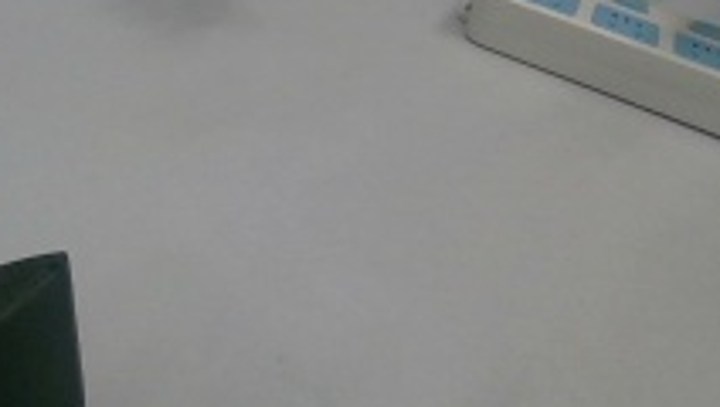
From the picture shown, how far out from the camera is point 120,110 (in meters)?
0.273

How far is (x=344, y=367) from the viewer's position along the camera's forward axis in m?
0.201

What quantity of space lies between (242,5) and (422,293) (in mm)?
197

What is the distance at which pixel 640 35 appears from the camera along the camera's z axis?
365 mm

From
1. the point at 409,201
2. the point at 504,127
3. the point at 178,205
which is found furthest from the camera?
the point at 504,127

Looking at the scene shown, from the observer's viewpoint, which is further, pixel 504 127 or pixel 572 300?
pixel 504 127

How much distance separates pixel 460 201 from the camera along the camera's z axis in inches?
10.80

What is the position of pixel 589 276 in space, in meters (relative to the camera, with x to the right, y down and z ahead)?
(0.080, 0.026, 0.257)

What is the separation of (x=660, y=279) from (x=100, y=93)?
218mm

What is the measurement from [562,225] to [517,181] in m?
0.027

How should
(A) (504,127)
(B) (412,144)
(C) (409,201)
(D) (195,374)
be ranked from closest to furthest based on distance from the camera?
(D) (195,374) → (C) (409,201) → (B) (412,144) → (A) (504,127)

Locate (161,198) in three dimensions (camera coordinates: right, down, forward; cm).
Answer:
(-6.5, -0.2, 24.0)

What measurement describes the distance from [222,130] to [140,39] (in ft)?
0.237

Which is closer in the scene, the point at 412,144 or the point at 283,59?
the point at 412,144

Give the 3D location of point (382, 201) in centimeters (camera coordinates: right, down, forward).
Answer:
(0.8, 0.0, 26.4)

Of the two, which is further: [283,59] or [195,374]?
[283,59]

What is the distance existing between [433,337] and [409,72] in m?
0.163

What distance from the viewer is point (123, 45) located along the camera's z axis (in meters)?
0.309

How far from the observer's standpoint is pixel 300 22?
36.2 cm

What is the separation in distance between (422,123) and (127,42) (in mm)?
129

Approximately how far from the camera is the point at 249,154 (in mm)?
270

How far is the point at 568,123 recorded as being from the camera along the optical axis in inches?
13.49

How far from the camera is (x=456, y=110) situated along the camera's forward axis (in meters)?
0.329
